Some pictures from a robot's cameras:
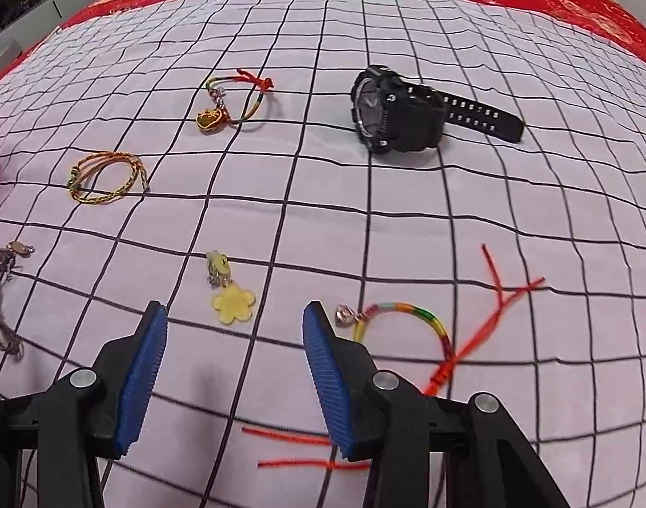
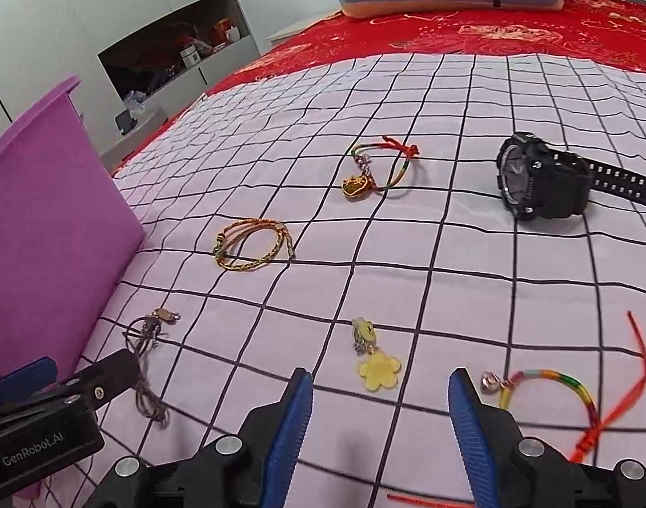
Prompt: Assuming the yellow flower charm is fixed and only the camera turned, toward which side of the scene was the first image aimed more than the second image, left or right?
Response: right

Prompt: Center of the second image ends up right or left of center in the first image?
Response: left

